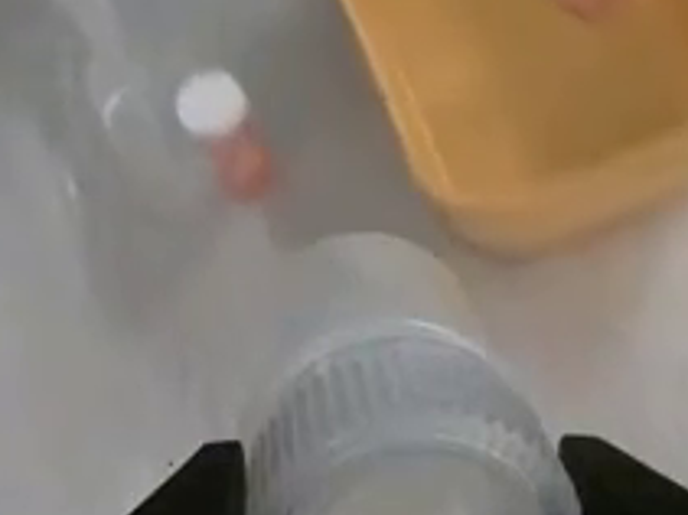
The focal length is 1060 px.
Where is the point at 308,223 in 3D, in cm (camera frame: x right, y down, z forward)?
(-1.5, -1.4, 45.0)

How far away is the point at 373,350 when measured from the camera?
0.351ft

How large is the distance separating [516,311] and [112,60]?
224 millimetres

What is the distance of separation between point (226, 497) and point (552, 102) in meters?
0.381

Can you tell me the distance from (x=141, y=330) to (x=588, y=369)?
7.21 inches

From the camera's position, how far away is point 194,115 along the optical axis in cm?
41.3

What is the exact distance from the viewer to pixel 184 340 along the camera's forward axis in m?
0.440

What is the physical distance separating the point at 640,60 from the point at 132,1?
23.6 centimetres

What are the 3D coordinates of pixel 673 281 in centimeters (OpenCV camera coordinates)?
(12.7, 1.0, 41.4)

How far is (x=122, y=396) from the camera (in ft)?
1.432

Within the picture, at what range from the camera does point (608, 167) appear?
0.349 m

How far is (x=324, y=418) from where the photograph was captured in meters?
0.096

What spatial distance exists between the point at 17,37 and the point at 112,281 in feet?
0.467

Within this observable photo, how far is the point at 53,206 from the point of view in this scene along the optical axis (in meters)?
0.476

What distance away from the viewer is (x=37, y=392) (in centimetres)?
44.4

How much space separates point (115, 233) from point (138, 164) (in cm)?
3.4

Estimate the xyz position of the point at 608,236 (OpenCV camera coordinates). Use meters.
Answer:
(0.104, -0.008, 0.424)

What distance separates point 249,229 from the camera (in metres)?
0.454
